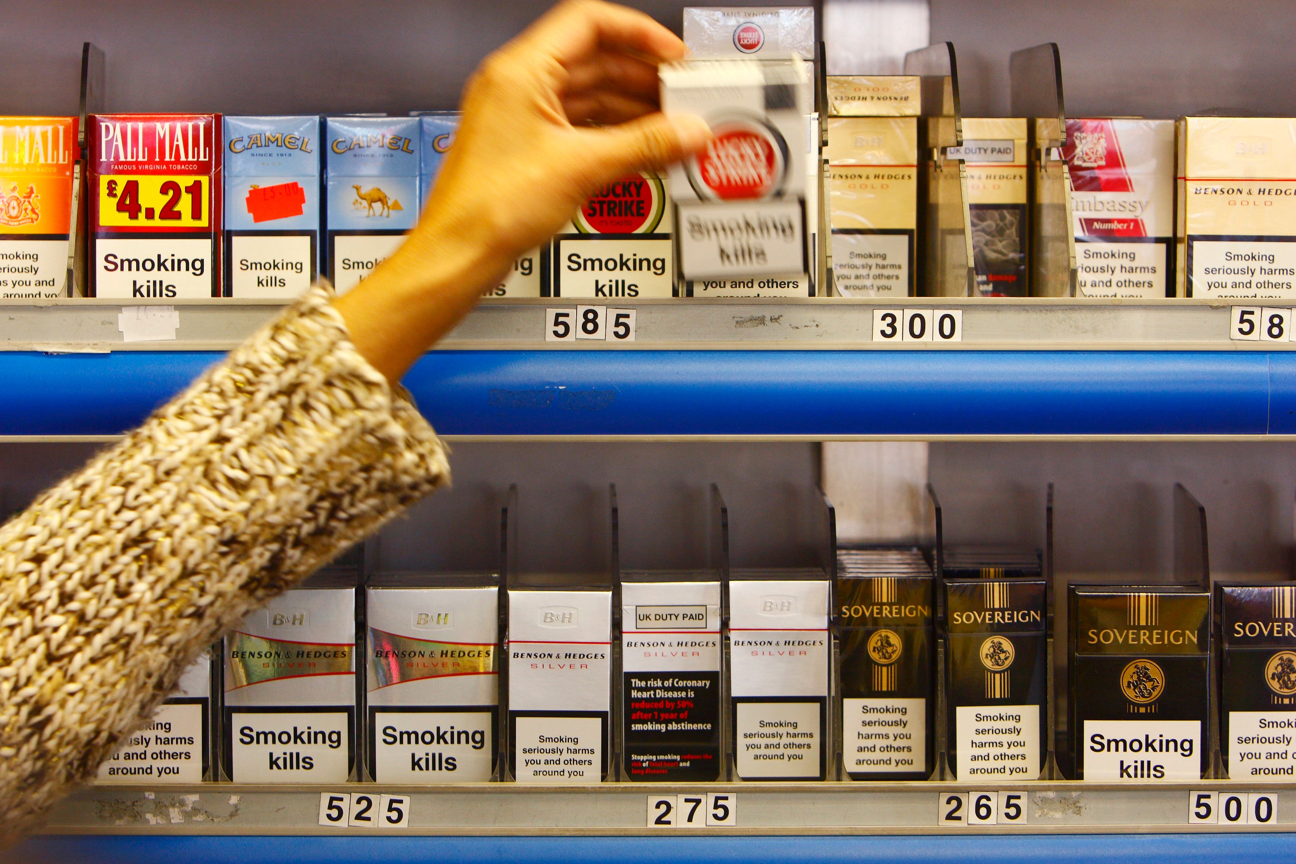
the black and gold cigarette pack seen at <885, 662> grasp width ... 4 cm
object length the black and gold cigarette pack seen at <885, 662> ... 10 cm
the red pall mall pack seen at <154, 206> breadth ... 6 cm
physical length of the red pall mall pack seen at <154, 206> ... 8 cm
